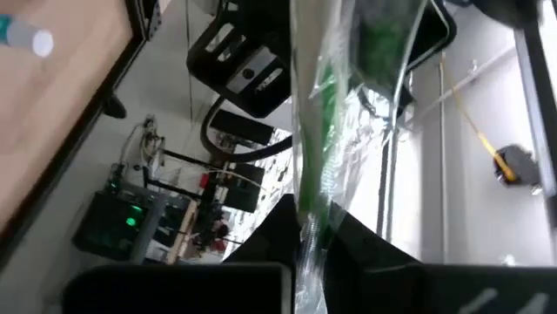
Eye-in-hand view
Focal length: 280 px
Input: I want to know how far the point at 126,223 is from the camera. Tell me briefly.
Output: It's roughly 2.66 m from the lens.
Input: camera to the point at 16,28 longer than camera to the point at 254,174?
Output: no
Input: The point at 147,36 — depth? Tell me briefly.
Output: About 0.58 m.
